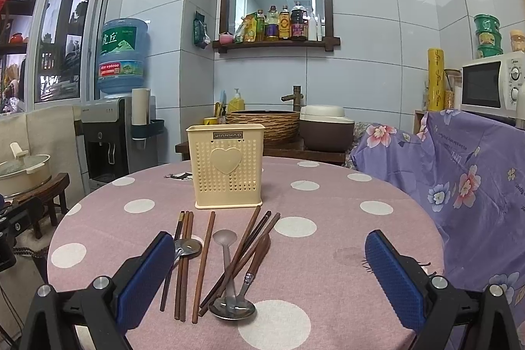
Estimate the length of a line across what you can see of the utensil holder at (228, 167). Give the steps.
Physical size: about 13.1 cm
Opposite edges: (191, 167), (261, 165)
Apparent size = sqrt((261 - 191)^2 + (167 - 165)^2) = 70 px
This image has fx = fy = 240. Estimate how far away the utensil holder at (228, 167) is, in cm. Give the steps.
Distance from the camera = focal length * physical size / apparent size = 240 * 13.1 / 70 = 44.9 cm
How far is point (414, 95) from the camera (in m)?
1.23
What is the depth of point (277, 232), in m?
0.37
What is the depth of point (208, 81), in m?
1.39
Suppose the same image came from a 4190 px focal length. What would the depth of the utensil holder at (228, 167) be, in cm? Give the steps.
Distance from the camera = focal length * physical size / apparent size = 4190 * 13.1 / 70 = 784.1 cm
